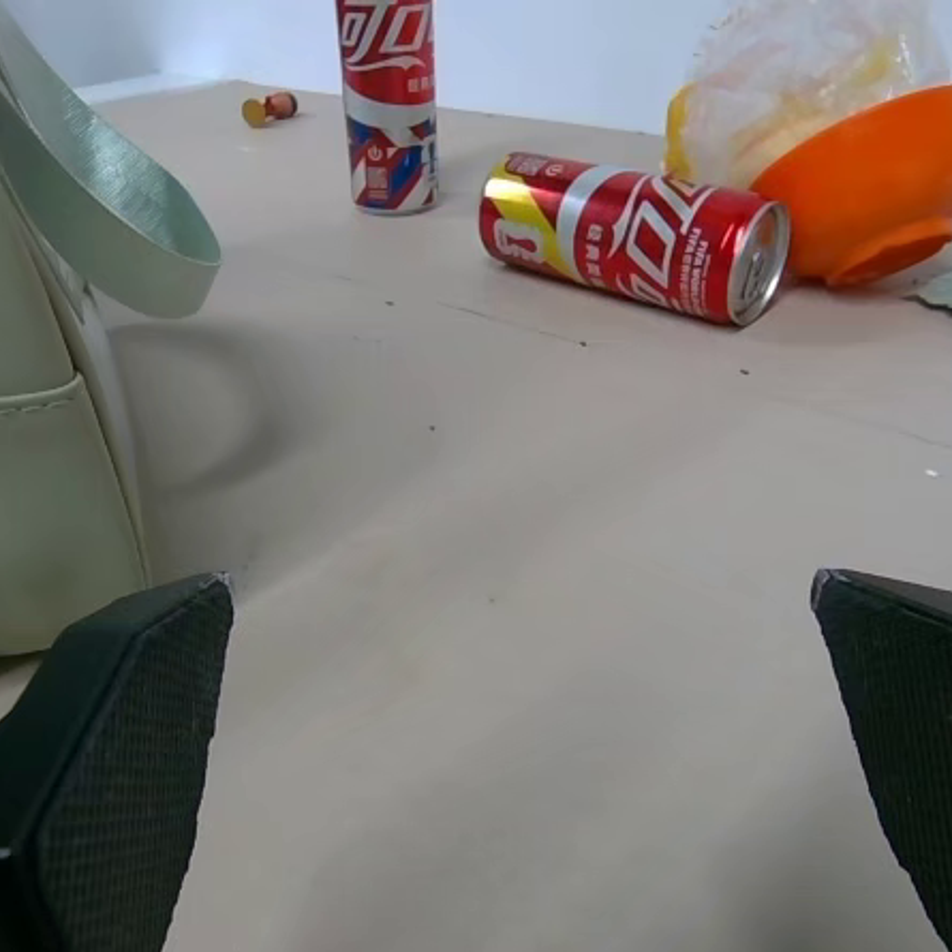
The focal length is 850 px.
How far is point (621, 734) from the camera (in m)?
0.183
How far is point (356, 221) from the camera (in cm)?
50.2
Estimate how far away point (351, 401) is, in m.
0.319
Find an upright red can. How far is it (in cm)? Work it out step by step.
Position in the image: (384, 88)
Edges: (346, 108), (435, 105)
Span in pixels = sqrt((435 - 346)**2 + (108 - 105)**2) = 89 px
Actual span ~ 5.2 cm
Distance from the camera = focal length * actual span / span in pixels = 850 * 5.2 / 89 = 49.7 cm
